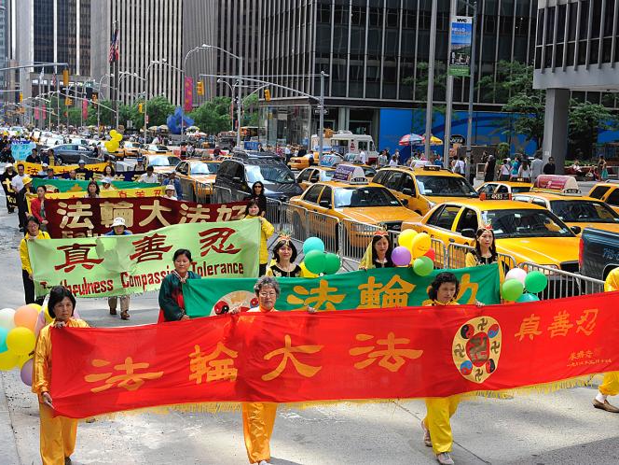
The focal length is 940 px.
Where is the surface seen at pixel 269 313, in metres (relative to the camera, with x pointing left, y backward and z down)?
(0.31, -7.40, 0.63)

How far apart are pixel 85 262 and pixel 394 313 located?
21.2 feet

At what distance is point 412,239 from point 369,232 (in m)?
6.96

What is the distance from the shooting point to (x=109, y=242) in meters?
13.1

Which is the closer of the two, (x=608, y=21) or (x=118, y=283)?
(x=118, y=283)

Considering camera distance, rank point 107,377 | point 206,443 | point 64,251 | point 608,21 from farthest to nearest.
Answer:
1. point 608,21
2. point 64,251
3. point 206,443
4. point 107,377

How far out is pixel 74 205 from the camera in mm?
17232

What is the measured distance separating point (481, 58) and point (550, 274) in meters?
65.4

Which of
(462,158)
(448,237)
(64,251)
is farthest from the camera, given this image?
(462,158)

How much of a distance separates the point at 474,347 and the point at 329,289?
2583mm

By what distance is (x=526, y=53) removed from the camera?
76635mm

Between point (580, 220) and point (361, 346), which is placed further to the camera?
point (580, 220)

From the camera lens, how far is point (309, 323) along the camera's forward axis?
7.51 metres

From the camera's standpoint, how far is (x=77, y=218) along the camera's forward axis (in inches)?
680

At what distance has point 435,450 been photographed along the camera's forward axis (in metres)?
7.72

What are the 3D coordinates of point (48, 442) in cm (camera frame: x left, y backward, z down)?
(195, -703, 156)

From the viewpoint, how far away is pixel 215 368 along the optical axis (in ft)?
24.3

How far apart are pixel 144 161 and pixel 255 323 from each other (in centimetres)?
2817

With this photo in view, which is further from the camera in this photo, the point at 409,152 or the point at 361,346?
the point at 409,152

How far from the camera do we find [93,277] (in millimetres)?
12978

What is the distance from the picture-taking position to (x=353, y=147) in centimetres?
5862

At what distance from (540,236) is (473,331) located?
6925mm

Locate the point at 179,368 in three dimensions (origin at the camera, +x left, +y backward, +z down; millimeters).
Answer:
(1006, -7276, 1049)
